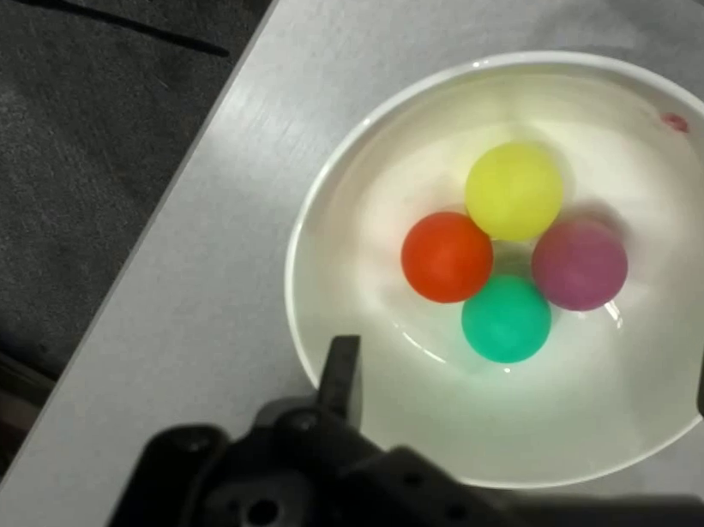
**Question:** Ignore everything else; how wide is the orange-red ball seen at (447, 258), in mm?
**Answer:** 39 millimetres

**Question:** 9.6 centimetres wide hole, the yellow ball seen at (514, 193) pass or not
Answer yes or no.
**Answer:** yes

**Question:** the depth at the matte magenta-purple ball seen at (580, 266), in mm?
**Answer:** 257 millimetres

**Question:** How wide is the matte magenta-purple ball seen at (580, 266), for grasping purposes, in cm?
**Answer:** 3.9 centimetres

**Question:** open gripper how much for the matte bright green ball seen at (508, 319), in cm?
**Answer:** 3.8 centimetres

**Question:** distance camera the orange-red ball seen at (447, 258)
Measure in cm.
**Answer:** 25.9 centimetres

